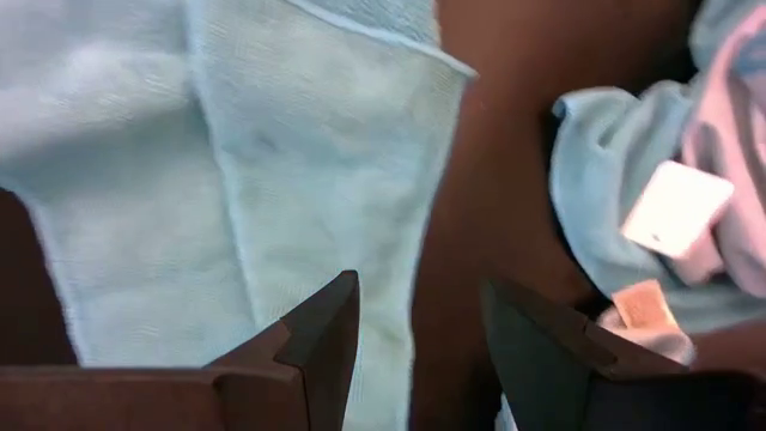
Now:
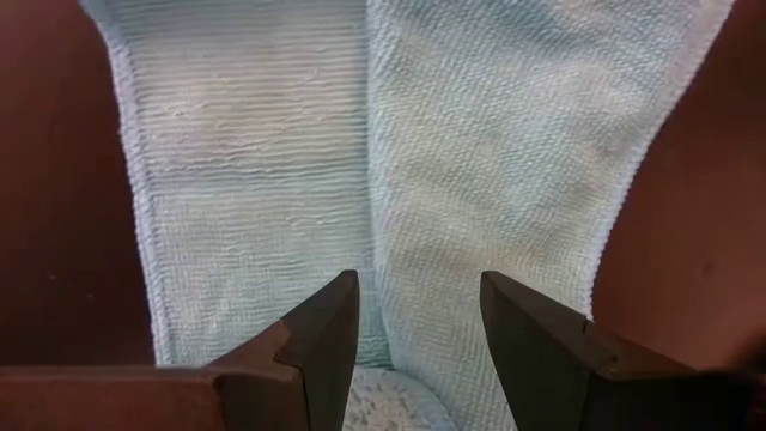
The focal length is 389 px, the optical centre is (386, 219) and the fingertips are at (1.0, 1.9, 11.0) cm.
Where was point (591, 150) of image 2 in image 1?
[387, 221]
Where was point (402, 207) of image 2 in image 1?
[270, 280]
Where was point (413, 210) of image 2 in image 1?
[278, 280]
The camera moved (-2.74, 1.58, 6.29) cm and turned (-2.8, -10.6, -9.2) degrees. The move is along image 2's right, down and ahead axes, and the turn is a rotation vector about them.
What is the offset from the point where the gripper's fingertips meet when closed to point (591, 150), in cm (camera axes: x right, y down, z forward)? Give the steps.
Match in image 1: (387, 221)
Lens distortion: small
Without the rotation = (387, 221) rotated by (2.8, 10.6, 9.2) degrees = (461, 208)
Shift in x = 461 - 591 = -130 px
Pixels from centre = 461 - 386 = 75 px
Depth = (focal length × move right - pixels from centre × move ahead) / shift = (389 × (-2.74) - 75 × 6.29) / (-130) = (-1065.86 - 471.75) / (-130) = -1537.61 / (-130) = 11.8 cm
Right of the camera = (x - centre x) × depth / focal length = (591 - 386) × 11.8 / 389 = 6.2 cm
Down from the camera = (y - centre y) × depth / focal length = (150 - 219) × 11.8 / 389 = -2.1 cm
Offset = (right, down, depth) - fingertips = (6.2, -2.1, 11.8) - (1.0, 1.9, 11.0) = (5.2, -4.0, 0.8) cm
Would the fingertips close on that exact spot? no
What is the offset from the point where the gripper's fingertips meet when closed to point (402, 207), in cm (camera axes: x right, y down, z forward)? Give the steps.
Match in image 1: (270, 280)
Lens distortion: small
Without the rotation = (270, 280) rotated by (2.8, 10.6, 9.2) degrees = (339, 246)
Shift in x = 339 - 402 = -63 px
Pixels from centre = 339 - 386 = -47 px
Depth = (focal length × move right - pixels from centre × move ahead) / shift = (389 × (-2.74) - (-47) × 6.29) / (-63) = (-1065.86 - (-295.63)) / (-63) = -770.23 / (-63) = 12.2 cm
Right of the camera = (x - centre x) × depth / focal length = (402 - 386) × 12.2 / 389 = 0.5 cm
Down from the camera = (y - centre y) × depth / focal length = (207 - 219) × 12.2 / 389 = -0.4 cm
Offset = (right, down, depth) - fingertips = (0.5, -0.4, 12.2) - (1.0, 1.9, 11.0) = (-0.5, -2.3, 1.2) cm
Would the fingertips close on that exact spot? no
